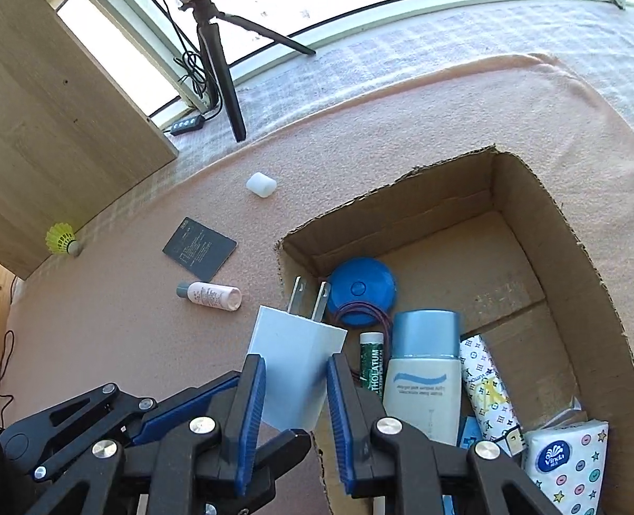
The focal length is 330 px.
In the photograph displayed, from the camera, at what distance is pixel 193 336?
0.279 meters

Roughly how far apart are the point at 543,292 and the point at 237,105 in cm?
37.3

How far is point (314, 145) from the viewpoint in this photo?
326 millimetres

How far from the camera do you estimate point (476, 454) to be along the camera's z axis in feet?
0.201

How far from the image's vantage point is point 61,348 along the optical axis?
1.194ft

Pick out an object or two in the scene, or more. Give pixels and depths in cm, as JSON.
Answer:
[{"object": "tripod", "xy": [220, 68], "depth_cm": 32.8}, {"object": "grey cap", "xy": [182, 289], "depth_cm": 29.0}, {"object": "green lip-balm stick", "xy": [371, 363], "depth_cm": 19.3}, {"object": "pale blue cap", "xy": [427, 334], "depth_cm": 17.6}, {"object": "small white cylinder", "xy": [262, 185], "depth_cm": 31.3}, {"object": "yellow shuttlecock", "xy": [62, 239], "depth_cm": 43.6}]

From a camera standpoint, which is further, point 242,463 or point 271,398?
point 271,398

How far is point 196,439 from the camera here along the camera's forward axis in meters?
0.066

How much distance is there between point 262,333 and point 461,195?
0.547 feet

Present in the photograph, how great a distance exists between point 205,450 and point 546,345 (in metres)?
0.207

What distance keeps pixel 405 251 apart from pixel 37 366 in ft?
1.950

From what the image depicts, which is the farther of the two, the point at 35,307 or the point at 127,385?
the point at 35,307

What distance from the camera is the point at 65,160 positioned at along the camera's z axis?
0.377 metres

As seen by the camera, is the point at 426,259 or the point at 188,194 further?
the point at 188,194

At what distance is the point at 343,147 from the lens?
1.015ft

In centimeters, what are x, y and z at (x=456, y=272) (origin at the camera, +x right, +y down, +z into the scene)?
(9.8, 0.9, 21.3)

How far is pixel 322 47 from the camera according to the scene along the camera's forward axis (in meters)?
0.425

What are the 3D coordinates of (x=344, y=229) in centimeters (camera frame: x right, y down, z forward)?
(1.8, -1.8, 21.4)
